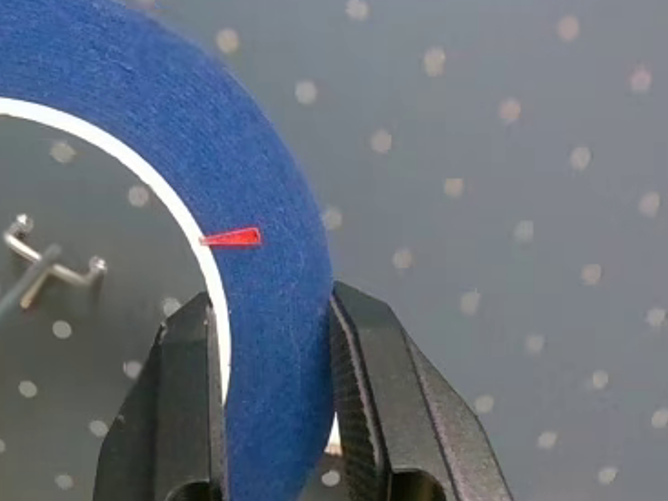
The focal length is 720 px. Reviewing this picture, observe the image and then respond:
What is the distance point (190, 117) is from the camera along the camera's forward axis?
10.7 cm

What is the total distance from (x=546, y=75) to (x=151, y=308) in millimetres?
142

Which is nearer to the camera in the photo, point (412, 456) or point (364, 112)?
point (412, 456)

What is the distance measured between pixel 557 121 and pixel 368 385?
0.158m

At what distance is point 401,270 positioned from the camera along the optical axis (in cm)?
23.4

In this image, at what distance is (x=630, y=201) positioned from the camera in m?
0.239

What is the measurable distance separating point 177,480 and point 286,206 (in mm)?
48

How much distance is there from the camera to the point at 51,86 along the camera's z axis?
101 mm

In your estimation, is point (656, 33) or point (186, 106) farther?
point (656, 33)

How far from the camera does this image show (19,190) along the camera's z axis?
20.9 cm

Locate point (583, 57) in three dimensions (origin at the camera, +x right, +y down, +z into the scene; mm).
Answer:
(74, -58, 228)

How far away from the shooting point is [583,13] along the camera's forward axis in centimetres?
22.6

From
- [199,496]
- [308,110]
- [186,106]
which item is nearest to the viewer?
[199,496]

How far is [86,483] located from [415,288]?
0.133 m

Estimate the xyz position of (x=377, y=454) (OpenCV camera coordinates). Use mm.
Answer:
(5, 25, 89)

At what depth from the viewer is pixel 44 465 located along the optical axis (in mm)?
238

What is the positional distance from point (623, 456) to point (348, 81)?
0.526 ft

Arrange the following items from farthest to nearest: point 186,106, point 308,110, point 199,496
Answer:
point 308,110, point 186,106, point 199,496

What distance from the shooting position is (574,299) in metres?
0.244

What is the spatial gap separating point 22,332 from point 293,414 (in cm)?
14.0

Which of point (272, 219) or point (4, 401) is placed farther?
point (4, 401)

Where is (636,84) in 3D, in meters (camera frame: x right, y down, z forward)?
(0.091, -0.050, 0.232)

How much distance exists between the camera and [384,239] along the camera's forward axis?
0.759 feet
